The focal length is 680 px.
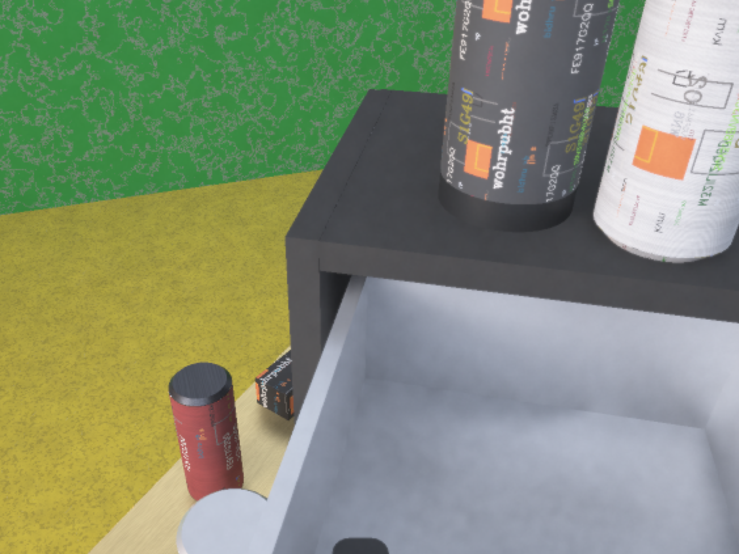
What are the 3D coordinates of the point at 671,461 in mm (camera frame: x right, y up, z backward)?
(157, -96, -356)

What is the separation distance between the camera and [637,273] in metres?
0.30

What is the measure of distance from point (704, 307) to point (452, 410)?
14.3 cm

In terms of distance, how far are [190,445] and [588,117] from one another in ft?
1.38

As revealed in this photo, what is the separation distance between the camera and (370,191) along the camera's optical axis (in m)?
0.36

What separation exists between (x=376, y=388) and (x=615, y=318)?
0.14 metres

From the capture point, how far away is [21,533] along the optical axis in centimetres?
153.1

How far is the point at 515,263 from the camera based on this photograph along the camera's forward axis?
304 mm

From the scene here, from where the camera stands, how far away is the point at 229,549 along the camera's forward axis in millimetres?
456

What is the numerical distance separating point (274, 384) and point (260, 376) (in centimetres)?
2.0

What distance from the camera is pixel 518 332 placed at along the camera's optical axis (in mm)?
363

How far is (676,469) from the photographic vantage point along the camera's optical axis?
0.35 meters

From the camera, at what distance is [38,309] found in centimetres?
223.8

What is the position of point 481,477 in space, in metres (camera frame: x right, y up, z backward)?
(0.057, -0.102, -0.343)

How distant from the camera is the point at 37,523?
5.102 ft

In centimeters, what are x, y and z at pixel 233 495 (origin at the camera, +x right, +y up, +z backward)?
(-10.0, -16.2, -49.3)
